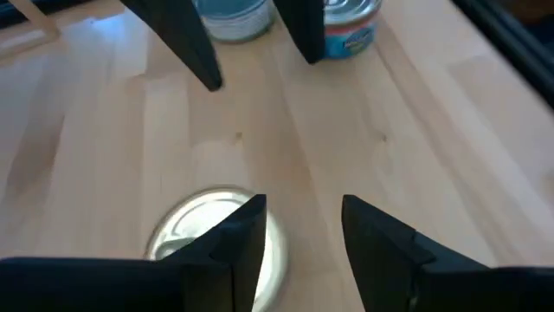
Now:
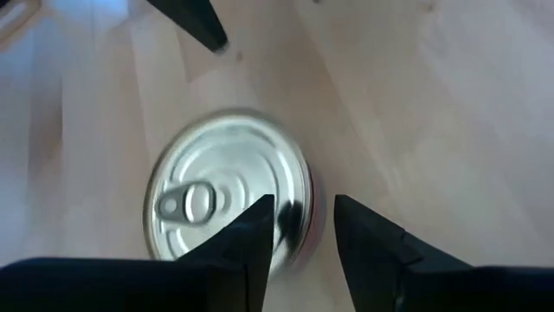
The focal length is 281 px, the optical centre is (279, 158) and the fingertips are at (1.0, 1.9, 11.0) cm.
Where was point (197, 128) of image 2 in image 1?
[197, 196]
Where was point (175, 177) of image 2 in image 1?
[176, 232]
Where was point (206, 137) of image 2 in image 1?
[206, 203]
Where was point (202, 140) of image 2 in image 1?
[203, 206]
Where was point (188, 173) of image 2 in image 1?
[189, 229]
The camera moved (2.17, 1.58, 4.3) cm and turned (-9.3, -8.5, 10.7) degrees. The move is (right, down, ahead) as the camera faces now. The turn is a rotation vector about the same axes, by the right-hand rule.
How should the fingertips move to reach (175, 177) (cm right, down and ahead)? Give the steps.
In image 1: (176, 232)
Lens distortion: small
Without the rotation = (176, 232) rotated by (9.3, 8.5, -10.7) degrees = (234, 196)
Disparity in x = 234 − 175 = 59 px
Pixels from centre = 234 − 279 = -45 px
Depth = (focal length × move right − pixels from centre × move ahead) / disparity = (281 × 2.17 − (-45) × 4.3) / 59 = (609.77 − (-193.5)) / 59 = 803.27 / 59 = 13.6 cm
Right of the camera = (x − centre x) × depth / focal length = (175 − 279) × 13.6 / 281 = -5.0 cm
Down from the camera = (y − centre y) × depth / focal length = (177 − 158) × 13.6 / 281 = 0.9 cm
From the fingertips = (right, down, depth) − fingertips = (-5.0, 0.9, 13.6) − (1.0, 1.9, 11.0) = (-6.0, -1.0, 2.6) cm
Between the fingers? no
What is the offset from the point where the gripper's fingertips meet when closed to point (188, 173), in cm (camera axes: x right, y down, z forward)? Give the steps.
In image 1: (189, 229)
Lens distortion: small
Without the rotation = (189, 229) rotated by (9.3, 8.5, -10.7) degrees = (245, 191)
Disparity in x = 245 − 188 = 57 px
Pixels from centre = 245 − 279 = -34 px
Depth = (focal length × move right − pixels from centre × move ahead) / disparity = (281 × 2.17 − (-34) × 4.3) / 57 = (609.77 − (-146.2)) / 57 = 755.97 / 57 = 13.3 cm
Right of the camera = (x − centre x) × depth / focal length = (188 − 279) × 13.3 / 281 = -4.3 cm
Down from the camera = (y − centre y) × depth / focal length = (173 − 158) × 13.3 / 281 = 0.7 cm
From the fingertips = (right, down, depth) − fingertips = (-4.3, 0.7, 13.3) − (1.0, 1.9, 11.0) = (-5.3, -1.2, 2.3) cm
Between the fingers? no
